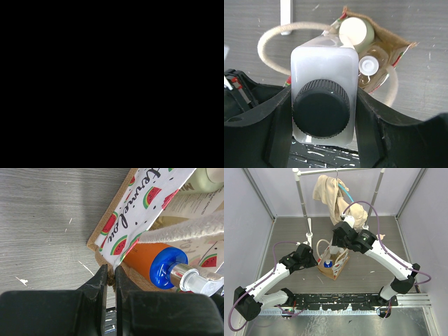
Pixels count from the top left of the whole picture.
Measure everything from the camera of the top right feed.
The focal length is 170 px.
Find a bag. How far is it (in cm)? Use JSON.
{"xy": [387, 45], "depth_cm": 29.5}
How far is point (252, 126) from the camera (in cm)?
6.5
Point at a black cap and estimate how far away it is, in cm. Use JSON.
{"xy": [323, 88], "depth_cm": 9.7}
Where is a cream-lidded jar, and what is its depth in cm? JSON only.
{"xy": [356, 30], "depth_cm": 28.1}
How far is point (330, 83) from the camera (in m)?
0.10
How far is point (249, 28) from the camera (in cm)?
53.0
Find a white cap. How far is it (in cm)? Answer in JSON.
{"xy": [368, 65], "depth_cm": 24.7}
